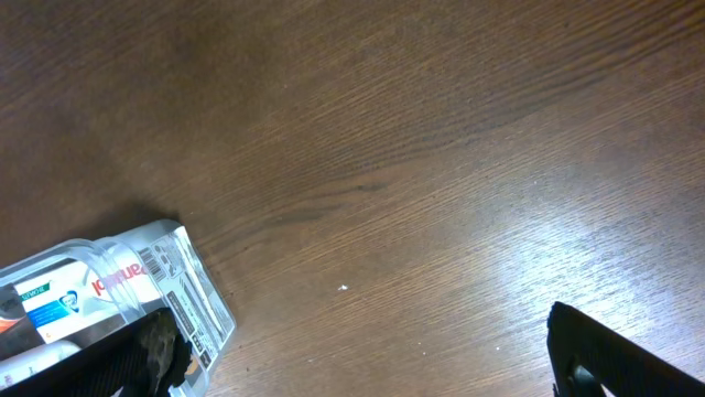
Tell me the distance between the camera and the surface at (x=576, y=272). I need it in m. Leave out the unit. 0.271
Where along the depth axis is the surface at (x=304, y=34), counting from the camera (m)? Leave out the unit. 0.249
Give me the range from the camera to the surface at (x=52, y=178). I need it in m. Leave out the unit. 0.282
